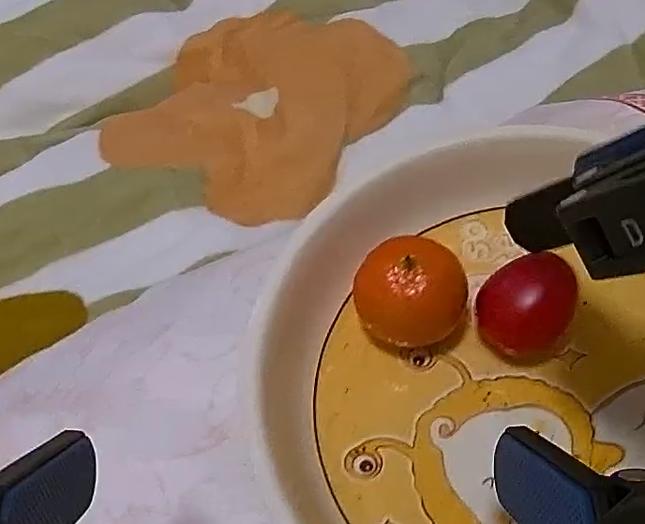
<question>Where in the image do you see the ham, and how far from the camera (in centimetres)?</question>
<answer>not visible</answer>
<question>What is the depth value of the small glossy red oval fruit?</question>
<answer>22.1cm</answer>
<question>Estimate how far from the lens the surface at [48, 209] is.</question>
<answer>54.6cm</answer>
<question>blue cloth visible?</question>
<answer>no</answer>
